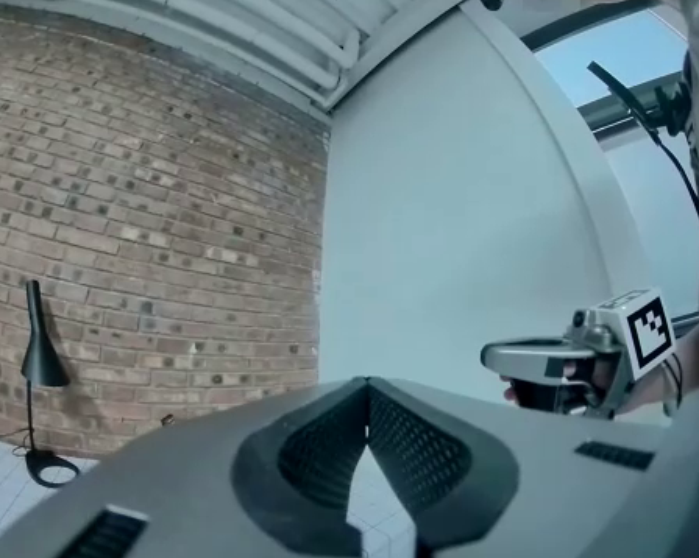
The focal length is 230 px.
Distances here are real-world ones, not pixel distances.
The Euclidean distance from pixel (255, 410) to pixel (253, 172) measures 1154mm.
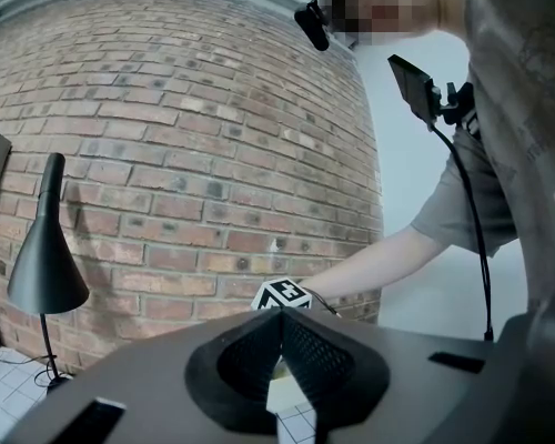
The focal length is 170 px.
The Euclidean distance from pixel (276, 233) to pixel (371, 194) measures 488mm.
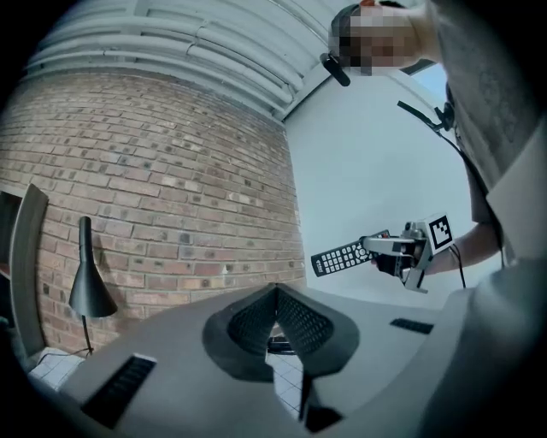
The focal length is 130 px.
The Euclidean distance from pixel (274, 128) to pixel (306, 248) measures 1162mm.
